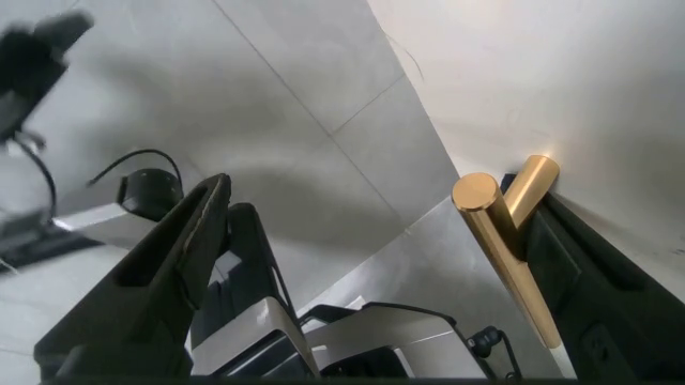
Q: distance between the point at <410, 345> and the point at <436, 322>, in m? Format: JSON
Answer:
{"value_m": 0.07}
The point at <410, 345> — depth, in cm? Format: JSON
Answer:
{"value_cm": 70}
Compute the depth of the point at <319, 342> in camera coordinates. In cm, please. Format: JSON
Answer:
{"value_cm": 77}
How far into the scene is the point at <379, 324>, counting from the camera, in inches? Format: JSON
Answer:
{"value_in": 30}
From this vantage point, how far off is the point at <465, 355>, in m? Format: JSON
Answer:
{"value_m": 0.67}
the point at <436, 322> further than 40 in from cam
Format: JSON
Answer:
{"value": false}
